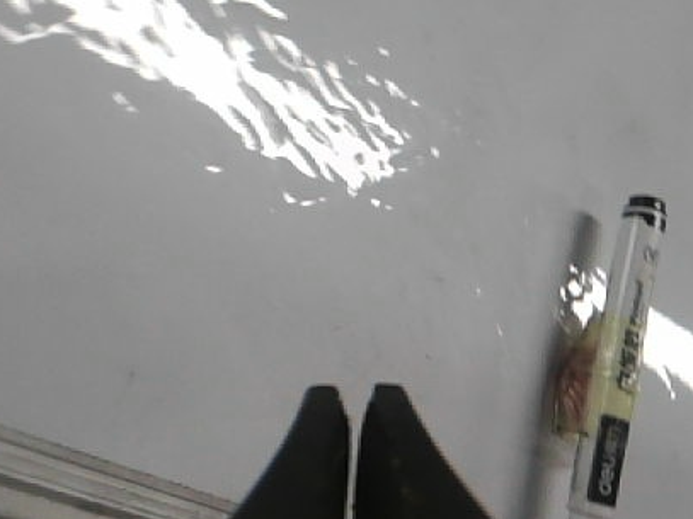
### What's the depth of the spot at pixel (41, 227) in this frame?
~0.190 m

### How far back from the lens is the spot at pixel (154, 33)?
~0.205 m

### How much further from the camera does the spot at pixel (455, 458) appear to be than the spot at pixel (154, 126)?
~0.058 m

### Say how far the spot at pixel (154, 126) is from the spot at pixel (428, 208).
~0.090 m

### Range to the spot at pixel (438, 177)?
~0.258 m

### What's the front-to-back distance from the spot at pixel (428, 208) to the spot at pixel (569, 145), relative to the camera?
~0.038 m

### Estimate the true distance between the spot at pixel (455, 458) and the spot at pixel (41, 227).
~0.143 m

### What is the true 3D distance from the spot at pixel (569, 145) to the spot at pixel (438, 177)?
~0.064 m

